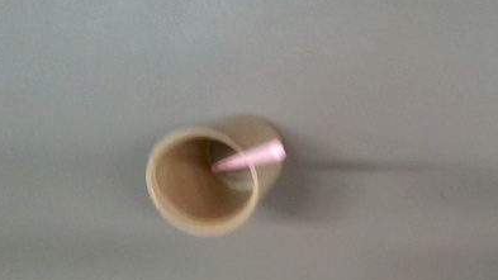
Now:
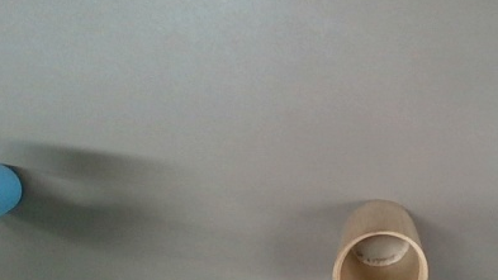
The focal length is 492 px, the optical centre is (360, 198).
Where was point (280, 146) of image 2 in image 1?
[153, 97]
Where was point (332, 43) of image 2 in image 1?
out of view
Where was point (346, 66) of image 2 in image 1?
out of view
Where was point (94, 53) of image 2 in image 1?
out of view
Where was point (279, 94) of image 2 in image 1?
[140, 37]
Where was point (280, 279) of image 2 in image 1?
[183, 246]
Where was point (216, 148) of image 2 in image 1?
[83, 109]
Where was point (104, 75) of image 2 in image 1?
out of view
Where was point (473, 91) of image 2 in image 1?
[357, 4]
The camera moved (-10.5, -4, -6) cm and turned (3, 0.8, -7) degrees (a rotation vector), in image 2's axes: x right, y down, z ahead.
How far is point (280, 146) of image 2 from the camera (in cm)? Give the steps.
In image 1: (153, 97)
Lens distortion: small
Without the rotation = (153, 97) rotated by (-3, -0.8, 7) degrees = (159, 98)
Parallax in x = 159 - 280 = -121 px
Pixels from centre = 159 - 360 = -201 px
Depth = (focal length * move right - pixels from centre * move ahead) / parallax = (492 * (-10.5) - (-201) * (-6)) / (-121) = (-5166 - 1206) / (-121) = -6372 / (-121) = 52.7 cm
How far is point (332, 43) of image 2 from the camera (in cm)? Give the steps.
In image 1: out of view, so can't triangulate
Estimated depth ≈ 49.8 cm
